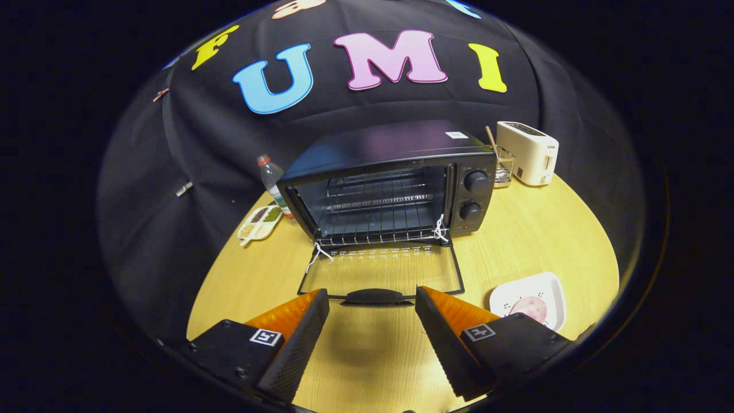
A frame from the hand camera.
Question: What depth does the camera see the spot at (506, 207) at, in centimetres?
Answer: About 37.5 centimetres

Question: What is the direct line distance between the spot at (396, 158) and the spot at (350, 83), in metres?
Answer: About 0.500 metres

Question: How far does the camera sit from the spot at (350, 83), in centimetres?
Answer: About 48.8 centimetres

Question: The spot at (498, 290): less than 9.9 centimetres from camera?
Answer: No

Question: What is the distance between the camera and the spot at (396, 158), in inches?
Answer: About 9.3 inches

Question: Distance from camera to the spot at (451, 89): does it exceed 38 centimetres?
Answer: Yes

